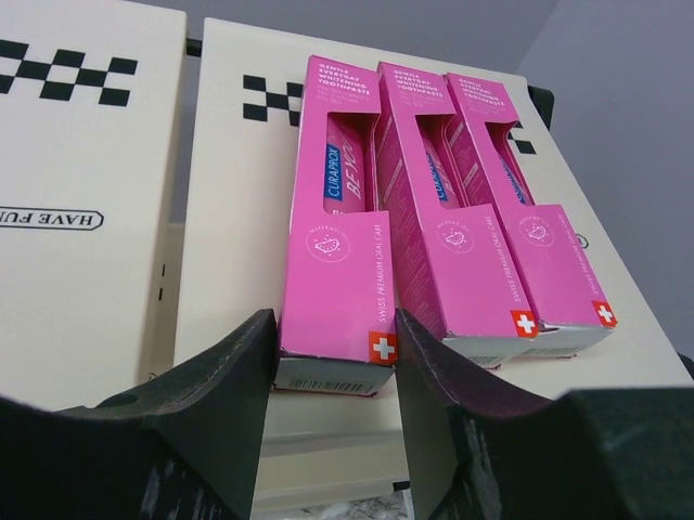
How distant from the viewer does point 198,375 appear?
8.9cm

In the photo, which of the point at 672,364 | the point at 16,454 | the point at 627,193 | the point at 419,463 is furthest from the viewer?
the point at 627,193

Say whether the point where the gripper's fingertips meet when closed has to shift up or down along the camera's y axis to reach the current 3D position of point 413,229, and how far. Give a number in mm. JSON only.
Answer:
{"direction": "up", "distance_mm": 33}

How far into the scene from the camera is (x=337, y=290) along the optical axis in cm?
14.1

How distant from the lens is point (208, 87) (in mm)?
223

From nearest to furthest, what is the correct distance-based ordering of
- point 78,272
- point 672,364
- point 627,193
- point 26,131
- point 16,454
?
point 16,454, point 78,272, point 26,131, point 672,364, point 627,193

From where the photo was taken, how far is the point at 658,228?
295 mm

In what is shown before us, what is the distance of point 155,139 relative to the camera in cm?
19.5

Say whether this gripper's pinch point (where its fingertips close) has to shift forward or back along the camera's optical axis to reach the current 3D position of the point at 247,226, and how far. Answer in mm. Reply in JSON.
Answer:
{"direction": "forward", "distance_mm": 33}

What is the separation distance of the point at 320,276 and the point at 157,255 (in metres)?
0.07

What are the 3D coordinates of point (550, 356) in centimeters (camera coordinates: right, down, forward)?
(8.5, 4.0, 17.9)

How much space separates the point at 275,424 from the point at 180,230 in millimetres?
91

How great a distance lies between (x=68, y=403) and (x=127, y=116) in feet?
0.44

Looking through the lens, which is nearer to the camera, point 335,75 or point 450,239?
point 450,239

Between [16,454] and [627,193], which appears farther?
[627,193]

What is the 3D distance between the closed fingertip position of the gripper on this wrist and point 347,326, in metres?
0.02

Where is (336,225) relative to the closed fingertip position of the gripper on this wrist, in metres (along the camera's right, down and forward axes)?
(0.001, -0.033, 0.009)

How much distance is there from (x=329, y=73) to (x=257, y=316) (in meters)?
0.14

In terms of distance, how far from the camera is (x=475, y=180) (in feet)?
0.66

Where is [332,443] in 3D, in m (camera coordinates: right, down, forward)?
(-0.006, 0.064, 0.149)

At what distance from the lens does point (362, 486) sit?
1.085ft

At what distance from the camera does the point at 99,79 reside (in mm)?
206

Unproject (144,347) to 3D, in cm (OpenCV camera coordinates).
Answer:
(-7.0, 2.9, 14.5)

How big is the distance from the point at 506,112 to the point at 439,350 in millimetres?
178

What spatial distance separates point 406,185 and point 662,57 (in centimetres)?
24.9

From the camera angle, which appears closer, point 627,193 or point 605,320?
point 605,320

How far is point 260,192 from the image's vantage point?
195 mm
